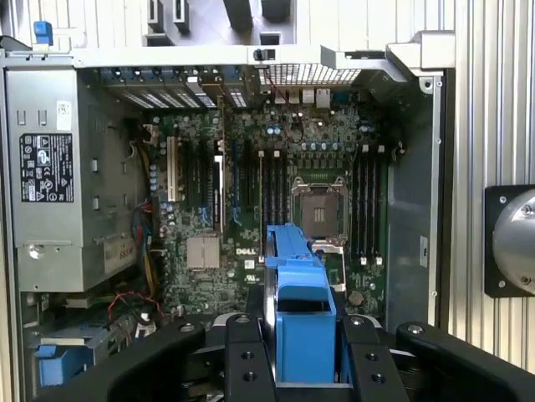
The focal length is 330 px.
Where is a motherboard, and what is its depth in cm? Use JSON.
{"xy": [261, 155], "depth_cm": 42.5}
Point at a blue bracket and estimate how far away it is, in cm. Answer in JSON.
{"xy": [305, 331], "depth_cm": 11.5}
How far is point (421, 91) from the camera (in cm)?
29.4
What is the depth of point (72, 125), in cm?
30.3
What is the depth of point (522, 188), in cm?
45.2
